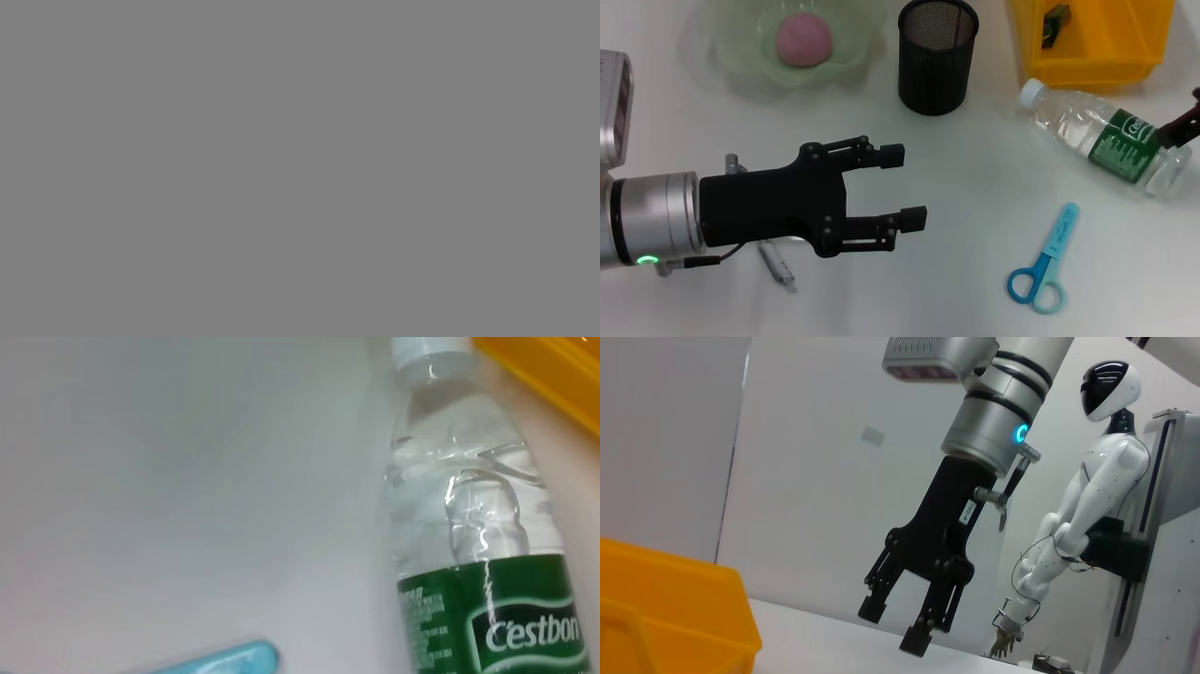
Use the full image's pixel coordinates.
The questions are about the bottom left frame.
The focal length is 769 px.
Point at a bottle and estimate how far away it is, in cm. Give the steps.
Position in the image: (482, 545)
Edges: (390, 532), (547, 499)
Size in pixels = sqrt((547 - 390)^2 + (532 - 499)^2) = 160 px
Physical size ≈ 5.7 cm
Distance from the camera = focal length * physical size / size in pixels = 769 * 5.7 / 160 = 27.4 cm
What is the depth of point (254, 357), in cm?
33.3
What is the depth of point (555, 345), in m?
0.273
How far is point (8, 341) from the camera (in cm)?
33.4
